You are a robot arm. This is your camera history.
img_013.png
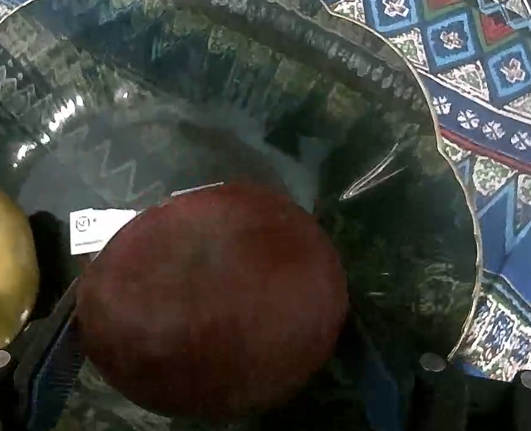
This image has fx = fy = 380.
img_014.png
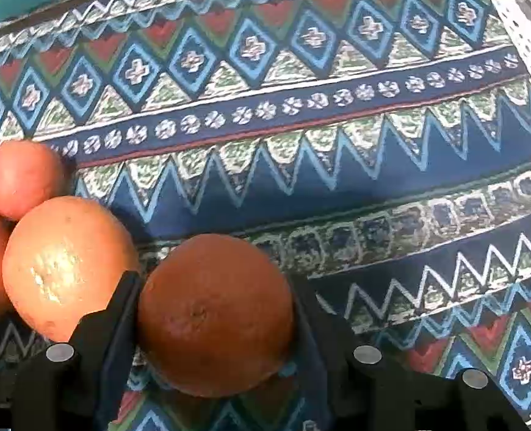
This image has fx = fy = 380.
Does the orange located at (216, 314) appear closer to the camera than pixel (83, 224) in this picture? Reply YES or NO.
YES
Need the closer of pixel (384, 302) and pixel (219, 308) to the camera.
pixel (219, 308)
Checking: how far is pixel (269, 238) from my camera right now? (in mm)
180
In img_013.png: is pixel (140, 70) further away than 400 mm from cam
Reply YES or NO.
NO
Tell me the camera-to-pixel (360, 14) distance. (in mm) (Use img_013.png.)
167
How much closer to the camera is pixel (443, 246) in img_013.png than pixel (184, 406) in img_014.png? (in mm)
53
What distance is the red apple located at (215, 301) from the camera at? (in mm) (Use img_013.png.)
75
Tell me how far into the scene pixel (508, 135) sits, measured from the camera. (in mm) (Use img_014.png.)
174
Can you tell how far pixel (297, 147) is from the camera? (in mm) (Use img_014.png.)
192
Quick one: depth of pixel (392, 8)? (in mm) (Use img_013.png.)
165
